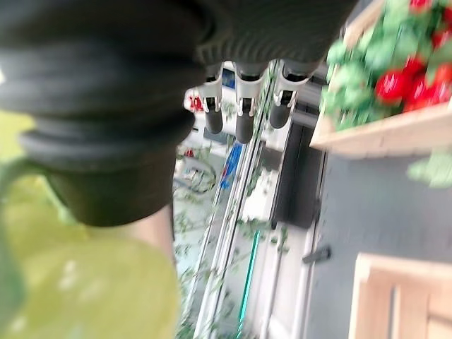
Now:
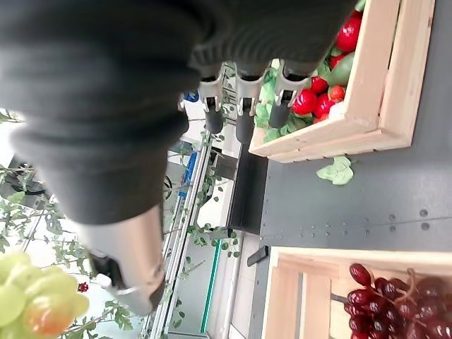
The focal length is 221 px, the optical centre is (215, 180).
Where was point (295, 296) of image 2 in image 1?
[384, 311]
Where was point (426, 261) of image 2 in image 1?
out of view
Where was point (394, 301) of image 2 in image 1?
out of view
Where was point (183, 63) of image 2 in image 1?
on the gripper
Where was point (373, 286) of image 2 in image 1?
out of view
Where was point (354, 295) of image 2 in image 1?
out of view
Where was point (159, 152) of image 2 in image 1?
on the gripper
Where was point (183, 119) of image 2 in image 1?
on the gripper
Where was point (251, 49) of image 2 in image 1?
on the gripper
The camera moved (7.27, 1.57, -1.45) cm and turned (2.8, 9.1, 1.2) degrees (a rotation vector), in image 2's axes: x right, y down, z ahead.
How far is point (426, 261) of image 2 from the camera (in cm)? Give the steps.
In image 1: out of view, so can't triangulate
Estimated depth ≈ 17.9 cm
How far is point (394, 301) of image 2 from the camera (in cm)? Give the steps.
In image 1: out of view, so can't triangulate
Estimated depth ≈ 24.7 cm
